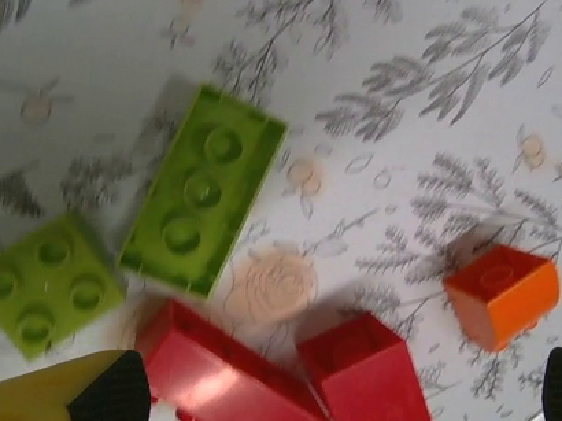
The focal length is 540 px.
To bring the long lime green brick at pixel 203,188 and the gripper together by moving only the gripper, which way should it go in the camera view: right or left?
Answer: Left.
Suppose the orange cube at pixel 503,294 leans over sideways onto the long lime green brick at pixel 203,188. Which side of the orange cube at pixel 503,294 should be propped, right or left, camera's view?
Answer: Left.
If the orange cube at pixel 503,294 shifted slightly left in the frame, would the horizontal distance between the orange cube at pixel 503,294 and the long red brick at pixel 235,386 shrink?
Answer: Yes.
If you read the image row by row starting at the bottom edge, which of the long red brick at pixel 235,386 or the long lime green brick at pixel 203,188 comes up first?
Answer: The long red brick.
